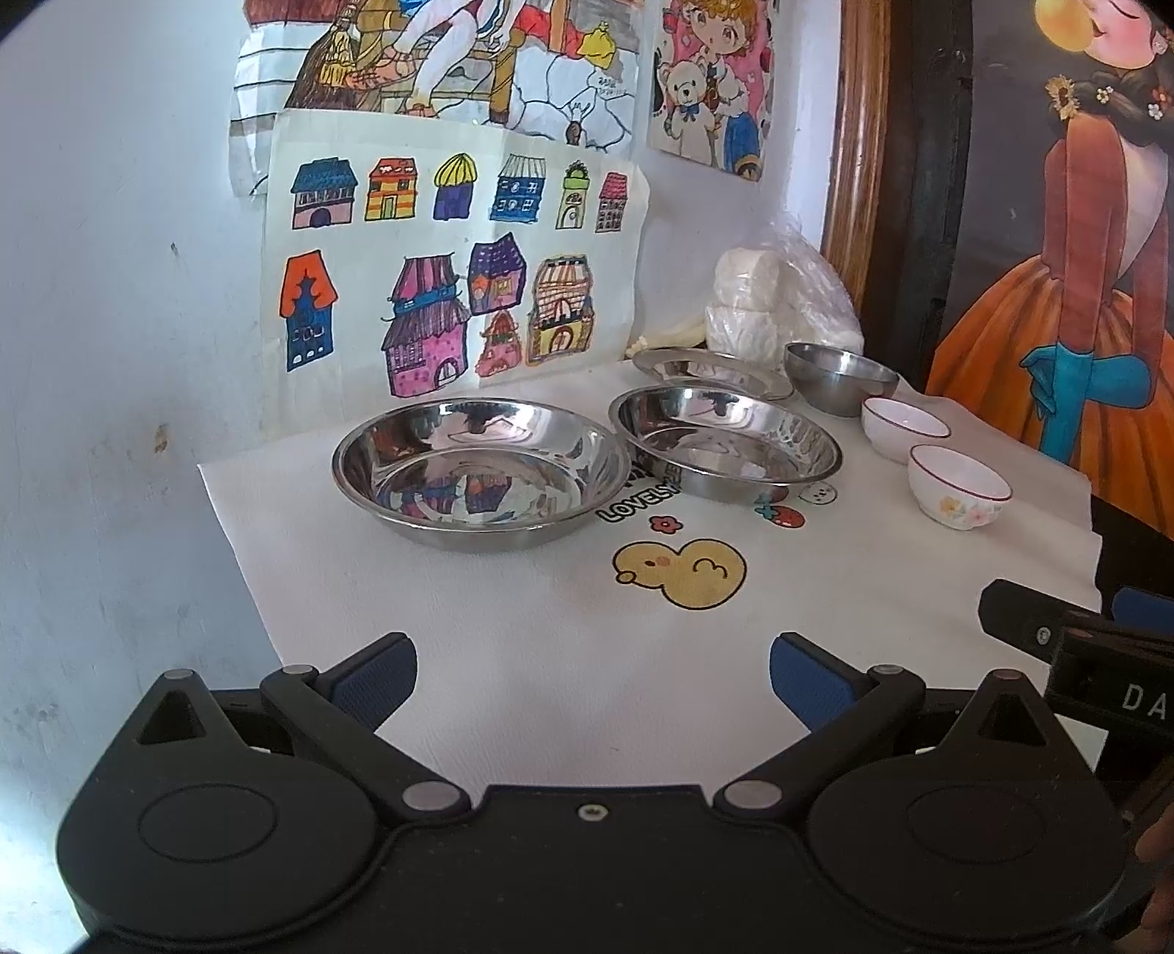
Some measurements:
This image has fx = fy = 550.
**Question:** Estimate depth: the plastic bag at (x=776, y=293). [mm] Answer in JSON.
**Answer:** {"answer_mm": 554}

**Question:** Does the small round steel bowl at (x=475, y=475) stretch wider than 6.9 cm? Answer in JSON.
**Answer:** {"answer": true}

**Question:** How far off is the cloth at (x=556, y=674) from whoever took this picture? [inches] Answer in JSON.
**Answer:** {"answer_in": 8.0}

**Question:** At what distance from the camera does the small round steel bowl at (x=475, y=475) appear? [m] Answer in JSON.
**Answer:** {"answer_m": 0.320}

